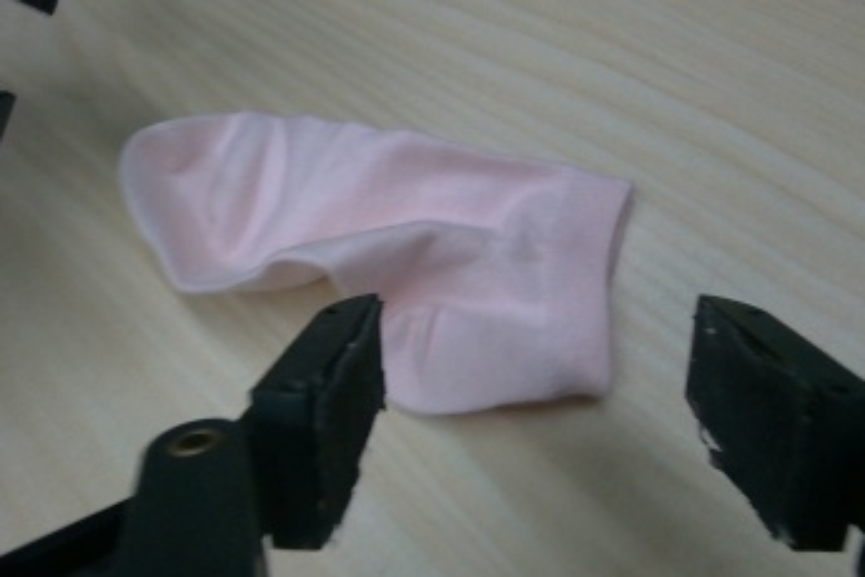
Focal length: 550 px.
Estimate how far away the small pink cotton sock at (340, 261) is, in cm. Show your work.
Real size ≈ 14.2 cm
Edge pixels: (141, 233), (608, 299)
Size in the image = √((608 - 141)² + (299 - 233)²) = 472 px
Depth = focal length · real size / size in the image = 550 · 14.2 / 472 = 16.5 cm
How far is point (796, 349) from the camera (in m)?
0.076
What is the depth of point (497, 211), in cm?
16.8
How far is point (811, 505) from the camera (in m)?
0.070
